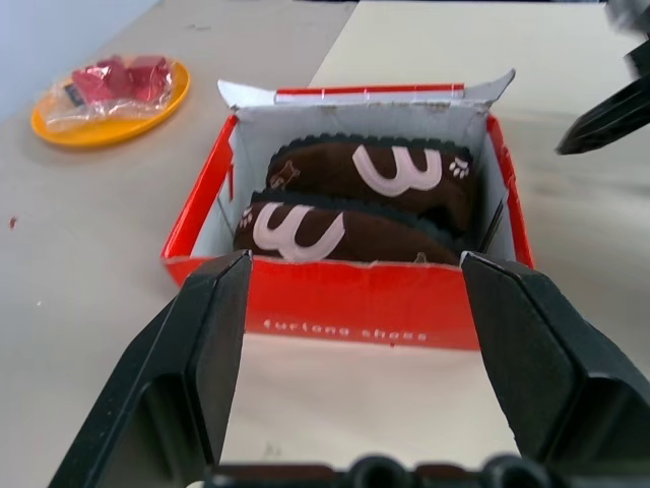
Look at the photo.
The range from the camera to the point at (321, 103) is 28.8 cm.
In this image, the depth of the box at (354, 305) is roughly 22.4 cm.
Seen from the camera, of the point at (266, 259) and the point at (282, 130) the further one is the point at (282, 130).
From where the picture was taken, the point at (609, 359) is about 6.0 cm away.
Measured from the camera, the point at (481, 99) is 26.8 cm away.
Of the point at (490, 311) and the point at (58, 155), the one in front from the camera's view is the point at (490, 311).
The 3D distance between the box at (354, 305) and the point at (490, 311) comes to 13.9 cm.
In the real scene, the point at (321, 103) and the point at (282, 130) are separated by 3.7 cm, point to point.
